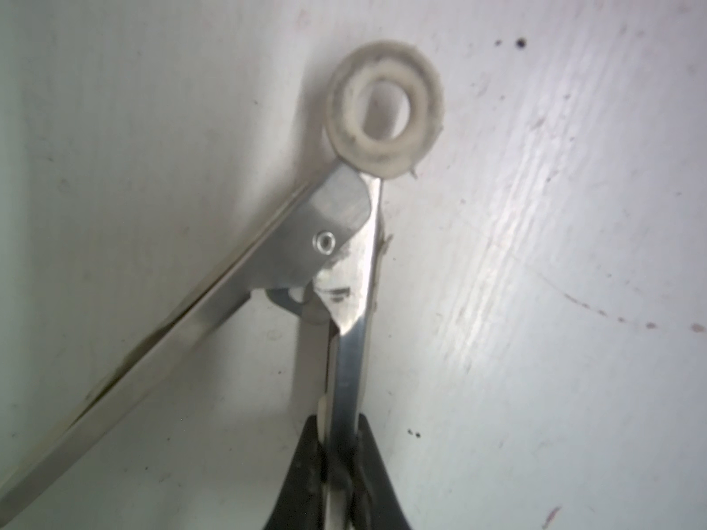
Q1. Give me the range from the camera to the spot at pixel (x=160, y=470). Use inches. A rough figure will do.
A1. That's 4 inches.

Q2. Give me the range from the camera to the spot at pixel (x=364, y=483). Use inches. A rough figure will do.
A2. That's 3 inches.

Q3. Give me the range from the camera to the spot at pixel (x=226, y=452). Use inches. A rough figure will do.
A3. That's 4 inches.

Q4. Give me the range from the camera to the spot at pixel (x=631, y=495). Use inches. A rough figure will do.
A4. That's 4 inches.

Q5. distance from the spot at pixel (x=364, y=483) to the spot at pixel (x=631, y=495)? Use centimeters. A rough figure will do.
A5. Somewhere around 9 centimeters.

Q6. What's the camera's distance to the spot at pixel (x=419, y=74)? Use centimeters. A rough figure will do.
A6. I'd say 6 centimeters.

